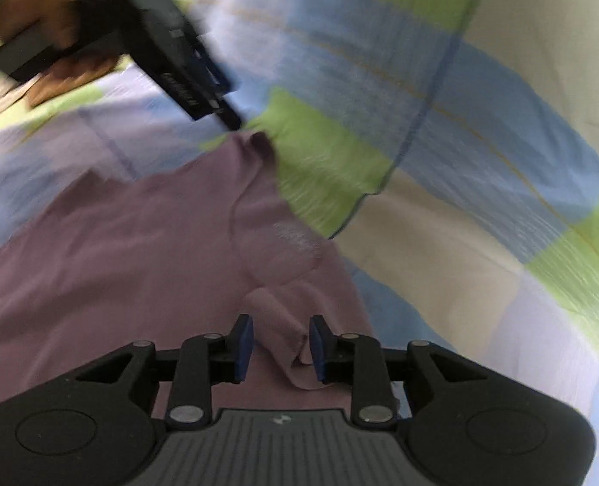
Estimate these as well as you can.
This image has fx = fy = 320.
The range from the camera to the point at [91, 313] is 17.7 centimeters.
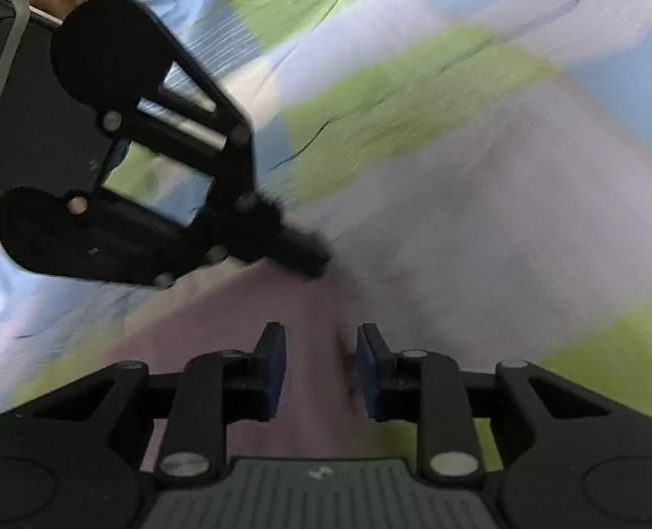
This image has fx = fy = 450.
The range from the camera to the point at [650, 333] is 12.9 centimeters.
